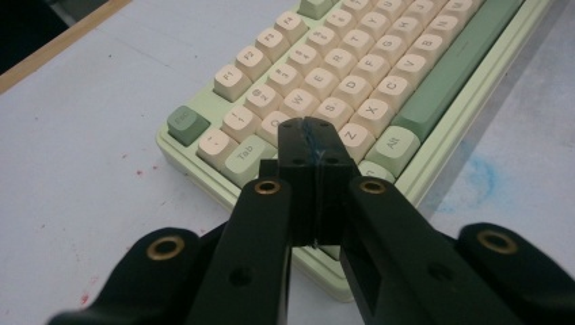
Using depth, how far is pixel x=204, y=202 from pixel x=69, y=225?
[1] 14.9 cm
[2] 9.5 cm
2

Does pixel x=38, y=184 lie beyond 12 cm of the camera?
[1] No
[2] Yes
2

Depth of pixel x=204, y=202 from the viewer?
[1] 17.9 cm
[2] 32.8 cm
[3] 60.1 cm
1

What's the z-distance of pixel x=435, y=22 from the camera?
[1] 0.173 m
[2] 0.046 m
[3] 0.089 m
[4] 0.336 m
1

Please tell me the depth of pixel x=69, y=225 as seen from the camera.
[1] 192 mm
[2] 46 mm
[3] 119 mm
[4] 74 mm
1

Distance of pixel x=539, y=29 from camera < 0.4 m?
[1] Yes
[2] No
1

